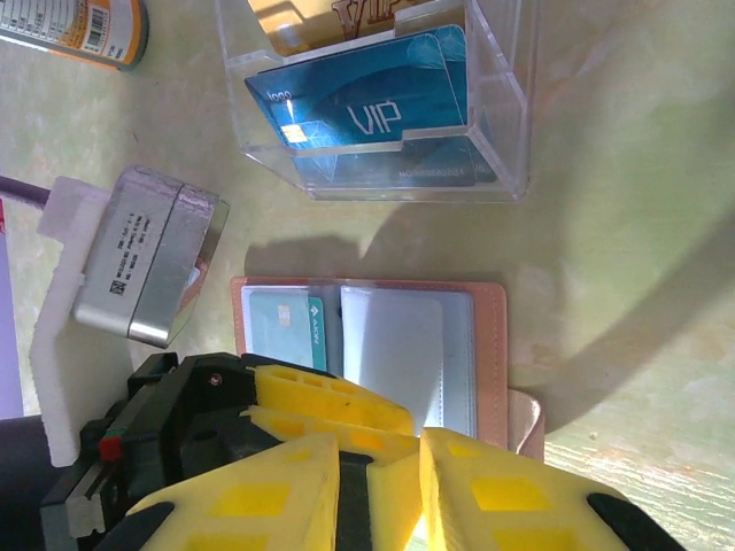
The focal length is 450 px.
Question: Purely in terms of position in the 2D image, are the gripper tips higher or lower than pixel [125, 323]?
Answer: lower

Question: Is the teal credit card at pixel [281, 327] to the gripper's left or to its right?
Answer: left

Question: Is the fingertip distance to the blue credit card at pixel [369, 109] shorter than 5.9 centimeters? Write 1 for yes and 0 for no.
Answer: 0

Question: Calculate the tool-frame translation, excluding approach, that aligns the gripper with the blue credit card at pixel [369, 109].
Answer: 0.2 centimeters left, 5.9 centimeters up

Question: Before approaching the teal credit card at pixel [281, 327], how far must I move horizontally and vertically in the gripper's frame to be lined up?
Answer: 4.7 centimeters left, 4.8 centimeters down

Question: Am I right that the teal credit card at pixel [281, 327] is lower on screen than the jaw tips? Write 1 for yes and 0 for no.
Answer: 0

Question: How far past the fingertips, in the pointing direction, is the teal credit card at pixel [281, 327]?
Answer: 12.8 centimeters

